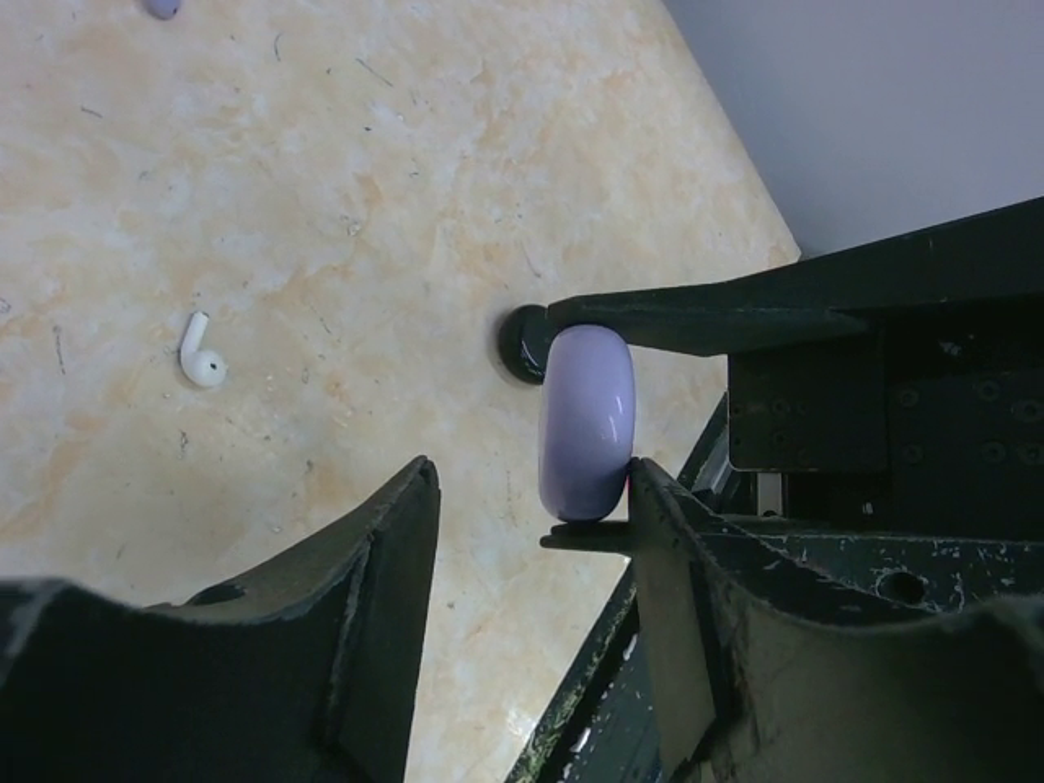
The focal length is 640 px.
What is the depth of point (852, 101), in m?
0.613
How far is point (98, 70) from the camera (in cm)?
26.9
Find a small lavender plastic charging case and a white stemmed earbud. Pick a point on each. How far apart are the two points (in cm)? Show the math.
Small lavender plastic charging case: at (589, 382), depth ≈ 14.5 cm
White stemmed earbud: at (204, 367), depth ≈ 26.3 cm
Difference in the image plane ≈ 14.9 cm
Depth difference = 26.3 − 14.5 = 11.8 cm
Total distance = √(difference in the image plane² + depth difference²) = √(14.9² + 11.8²) = 19.0 cm
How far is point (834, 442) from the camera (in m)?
0.178
